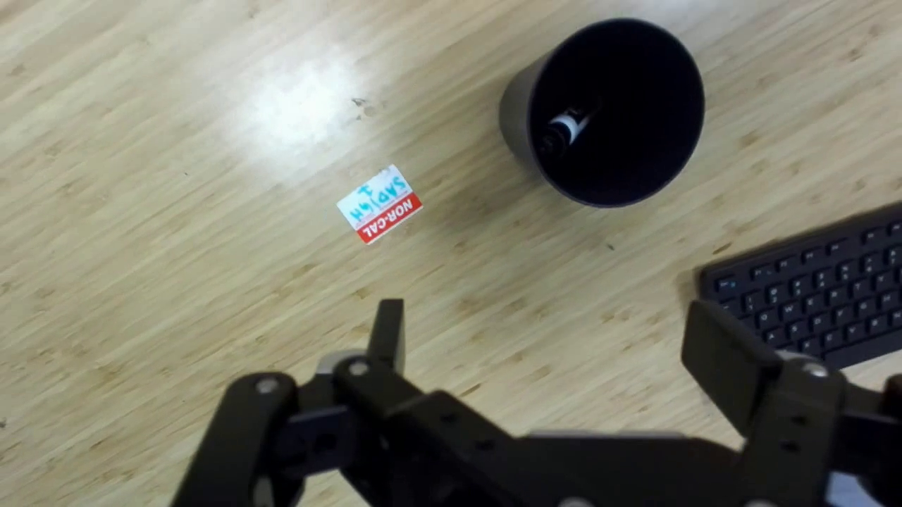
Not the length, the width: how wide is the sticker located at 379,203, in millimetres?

52 mm

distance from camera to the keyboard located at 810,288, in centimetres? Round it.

41 cm

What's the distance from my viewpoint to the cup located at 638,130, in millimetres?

297 mm

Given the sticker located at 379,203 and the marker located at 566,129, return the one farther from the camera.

the sticker

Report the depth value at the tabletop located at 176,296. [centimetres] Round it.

37 cm

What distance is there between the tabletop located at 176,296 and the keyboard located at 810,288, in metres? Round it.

0.49 m

